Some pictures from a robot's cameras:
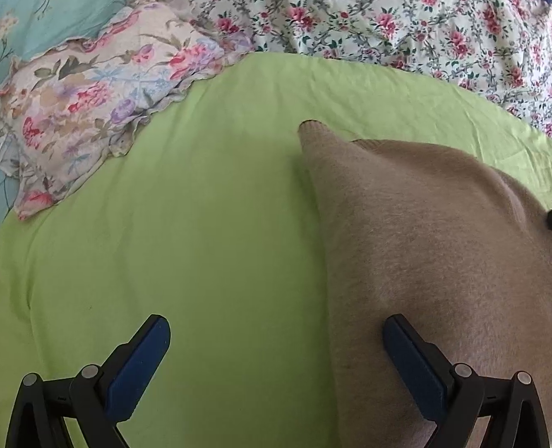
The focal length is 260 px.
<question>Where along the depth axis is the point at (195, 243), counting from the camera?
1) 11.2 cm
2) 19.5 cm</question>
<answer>2</answer>
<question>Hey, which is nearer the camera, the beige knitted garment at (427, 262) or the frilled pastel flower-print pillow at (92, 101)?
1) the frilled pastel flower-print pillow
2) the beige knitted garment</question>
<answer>2</answer>
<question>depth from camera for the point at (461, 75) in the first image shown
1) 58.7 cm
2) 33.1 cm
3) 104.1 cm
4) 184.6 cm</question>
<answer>2</answer>
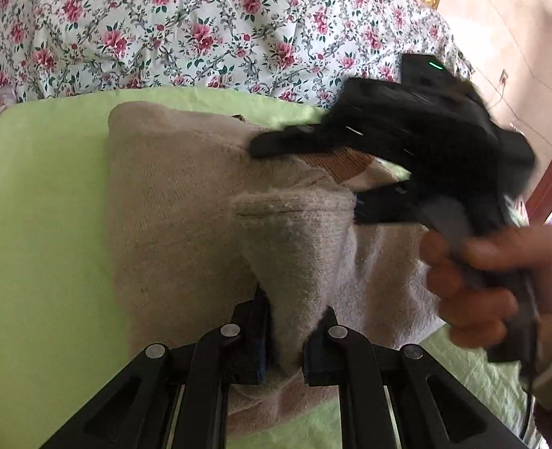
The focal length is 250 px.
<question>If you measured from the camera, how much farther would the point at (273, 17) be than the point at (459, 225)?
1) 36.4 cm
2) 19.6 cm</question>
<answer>2</answer>
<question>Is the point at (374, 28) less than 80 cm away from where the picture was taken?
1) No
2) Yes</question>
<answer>2</answer>
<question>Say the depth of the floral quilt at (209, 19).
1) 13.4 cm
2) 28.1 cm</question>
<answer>2</answer>
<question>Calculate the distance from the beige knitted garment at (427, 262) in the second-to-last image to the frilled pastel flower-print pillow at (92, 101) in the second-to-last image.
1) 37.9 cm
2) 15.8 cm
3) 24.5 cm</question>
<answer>1</answer>
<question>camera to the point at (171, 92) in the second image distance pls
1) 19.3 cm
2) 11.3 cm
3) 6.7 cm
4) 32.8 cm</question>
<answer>4</answer>
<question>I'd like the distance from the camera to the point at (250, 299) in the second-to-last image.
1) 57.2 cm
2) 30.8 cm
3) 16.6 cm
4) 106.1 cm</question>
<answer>3</answer>
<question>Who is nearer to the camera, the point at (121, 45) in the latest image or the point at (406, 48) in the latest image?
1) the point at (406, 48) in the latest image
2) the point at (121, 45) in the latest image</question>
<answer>2</answer>
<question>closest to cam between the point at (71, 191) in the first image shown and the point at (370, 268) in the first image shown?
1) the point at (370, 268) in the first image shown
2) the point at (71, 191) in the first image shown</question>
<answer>1</answer>
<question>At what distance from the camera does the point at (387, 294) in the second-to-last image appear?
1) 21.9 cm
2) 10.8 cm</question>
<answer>2</answer>
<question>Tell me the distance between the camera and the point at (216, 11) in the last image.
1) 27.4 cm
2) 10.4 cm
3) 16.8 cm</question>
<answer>1</answer>
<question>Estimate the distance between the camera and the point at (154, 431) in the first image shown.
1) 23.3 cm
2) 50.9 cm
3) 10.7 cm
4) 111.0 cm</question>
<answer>3</answer>
